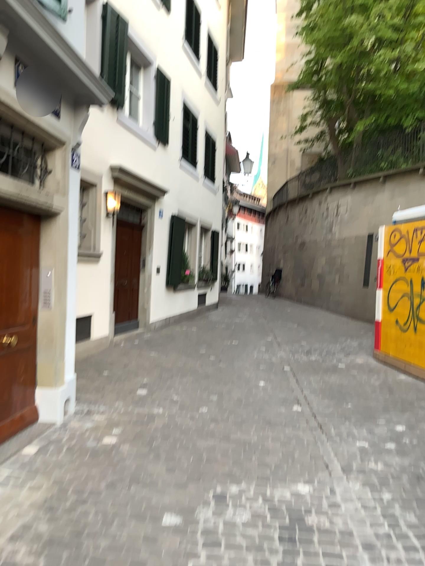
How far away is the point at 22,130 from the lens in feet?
11.9

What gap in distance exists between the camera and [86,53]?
16.2 feet

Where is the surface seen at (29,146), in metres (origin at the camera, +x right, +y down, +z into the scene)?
(-1.45, -1.07, 3.72)

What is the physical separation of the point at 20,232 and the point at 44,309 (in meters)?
0.73

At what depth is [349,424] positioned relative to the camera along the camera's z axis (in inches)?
179

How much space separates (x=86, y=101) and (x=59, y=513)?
10.9 feet

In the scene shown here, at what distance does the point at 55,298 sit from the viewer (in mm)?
4156

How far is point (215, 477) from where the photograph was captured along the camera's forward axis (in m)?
3.33

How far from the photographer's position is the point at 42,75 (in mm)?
3600

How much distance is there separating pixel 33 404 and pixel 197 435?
4.73 feet

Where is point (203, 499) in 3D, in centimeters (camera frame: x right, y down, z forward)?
(-6, 139, 301)

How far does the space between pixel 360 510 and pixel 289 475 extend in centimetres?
59

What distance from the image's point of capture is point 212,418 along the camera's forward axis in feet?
15.0

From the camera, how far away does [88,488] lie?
306 centimetres

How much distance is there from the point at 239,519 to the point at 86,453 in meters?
1.37

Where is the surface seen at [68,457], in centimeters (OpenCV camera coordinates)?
(-107, 130, 350)

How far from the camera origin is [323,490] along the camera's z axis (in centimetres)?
322
